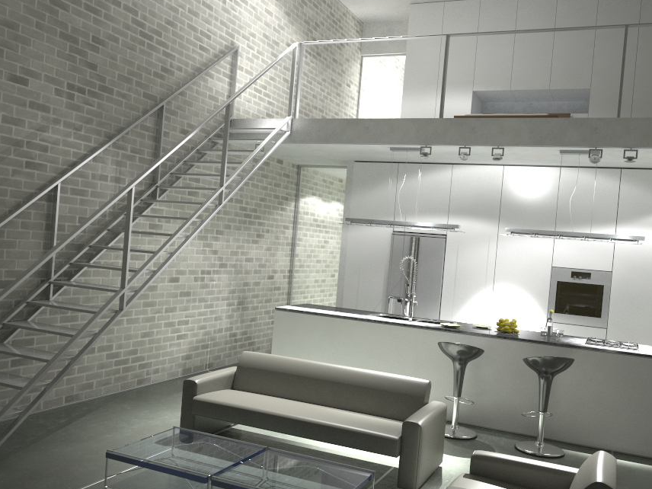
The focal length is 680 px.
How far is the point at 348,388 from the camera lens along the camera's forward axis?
5773 mm

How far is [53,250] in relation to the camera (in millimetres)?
5041

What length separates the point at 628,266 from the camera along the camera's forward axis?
8.25 m

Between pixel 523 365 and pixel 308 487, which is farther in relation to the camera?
pixel 523 365

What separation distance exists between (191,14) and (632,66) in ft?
21.7

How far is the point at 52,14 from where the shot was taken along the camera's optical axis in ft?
19.8

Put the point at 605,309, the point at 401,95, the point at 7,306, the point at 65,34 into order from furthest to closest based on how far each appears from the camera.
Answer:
the point at 401,95 → the point at 605,309 → the point at 65,34 → the point at 7,306

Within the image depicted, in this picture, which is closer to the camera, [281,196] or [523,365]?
[523,365]

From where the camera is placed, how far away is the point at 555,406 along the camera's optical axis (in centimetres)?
673

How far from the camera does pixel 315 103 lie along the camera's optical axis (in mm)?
11203

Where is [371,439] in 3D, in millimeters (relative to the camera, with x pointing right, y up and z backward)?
(334, -1441, -4964)

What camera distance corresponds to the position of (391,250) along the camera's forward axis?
9.40m

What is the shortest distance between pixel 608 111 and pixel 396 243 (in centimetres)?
399

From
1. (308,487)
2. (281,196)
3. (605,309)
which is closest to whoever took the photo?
(308,487)

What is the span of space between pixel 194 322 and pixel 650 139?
5.54m

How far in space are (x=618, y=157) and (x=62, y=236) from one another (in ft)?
19.5

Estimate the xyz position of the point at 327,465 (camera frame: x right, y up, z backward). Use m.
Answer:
(0.01, -1.52, -4.62)

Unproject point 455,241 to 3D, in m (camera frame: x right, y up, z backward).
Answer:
(1.74, 0.04, -9.09)

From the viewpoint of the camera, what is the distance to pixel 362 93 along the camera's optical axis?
12.9 meters

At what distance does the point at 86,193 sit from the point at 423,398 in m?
3.74

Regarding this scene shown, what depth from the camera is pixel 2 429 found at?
5.59 meters

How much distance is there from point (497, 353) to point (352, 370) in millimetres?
1896

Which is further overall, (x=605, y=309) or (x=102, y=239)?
(x=605, y=309)
